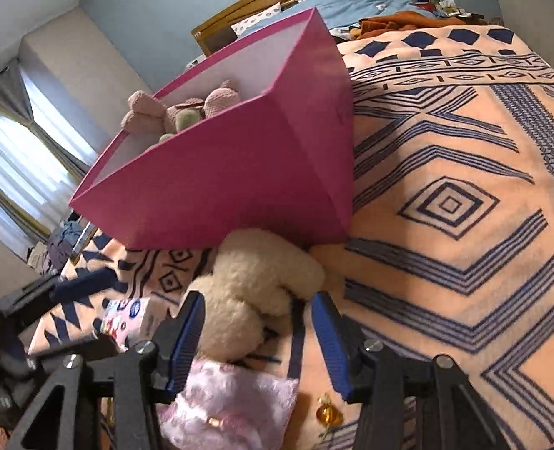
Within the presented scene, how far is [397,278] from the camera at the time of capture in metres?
0.129

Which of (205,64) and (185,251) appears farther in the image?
(205,64)

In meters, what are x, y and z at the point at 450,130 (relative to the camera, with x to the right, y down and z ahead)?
(0.142, -0.077, 0.163)

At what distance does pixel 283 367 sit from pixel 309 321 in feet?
0.102

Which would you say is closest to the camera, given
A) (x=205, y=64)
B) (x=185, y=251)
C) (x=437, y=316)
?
(x=437, y=316)

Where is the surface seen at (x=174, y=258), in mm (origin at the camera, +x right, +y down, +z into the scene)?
(-99, 32, 235)

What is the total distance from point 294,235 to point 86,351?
7.53 inches

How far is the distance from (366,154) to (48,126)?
2763mm

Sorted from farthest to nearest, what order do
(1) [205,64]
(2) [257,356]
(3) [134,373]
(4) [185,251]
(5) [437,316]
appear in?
(1) [205,64]
(4) [185,251]
(2) [257,356]
(5) [437,316]
(3) [134,373]

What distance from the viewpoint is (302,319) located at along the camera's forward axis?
0.143m

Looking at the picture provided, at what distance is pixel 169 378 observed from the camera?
0.207 feet

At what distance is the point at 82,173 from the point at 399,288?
2.692 metres

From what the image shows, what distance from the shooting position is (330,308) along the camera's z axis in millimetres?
100

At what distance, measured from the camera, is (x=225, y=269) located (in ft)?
0.458

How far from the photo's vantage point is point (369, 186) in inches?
6.87

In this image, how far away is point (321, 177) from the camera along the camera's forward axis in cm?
12.2

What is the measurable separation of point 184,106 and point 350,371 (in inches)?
13.73

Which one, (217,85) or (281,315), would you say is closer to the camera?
(281,315)

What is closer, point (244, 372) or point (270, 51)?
point (244, 372)

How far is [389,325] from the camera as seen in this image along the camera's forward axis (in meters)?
0.117

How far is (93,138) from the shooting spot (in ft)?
6.419

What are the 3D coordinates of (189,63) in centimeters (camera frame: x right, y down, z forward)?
(-76.6, -149.4, 193.0)

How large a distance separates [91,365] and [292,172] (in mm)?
116
